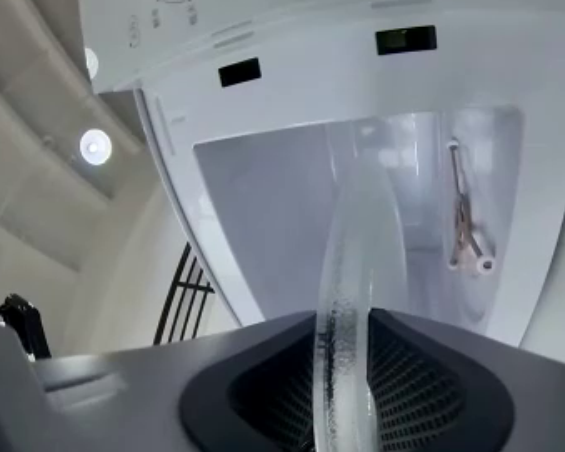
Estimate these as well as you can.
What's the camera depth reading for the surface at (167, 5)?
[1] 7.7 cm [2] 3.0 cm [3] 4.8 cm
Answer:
1
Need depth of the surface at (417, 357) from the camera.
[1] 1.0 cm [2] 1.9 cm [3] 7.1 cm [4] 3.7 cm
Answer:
3
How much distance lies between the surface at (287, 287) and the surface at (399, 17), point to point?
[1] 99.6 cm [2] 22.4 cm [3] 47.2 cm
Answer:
2
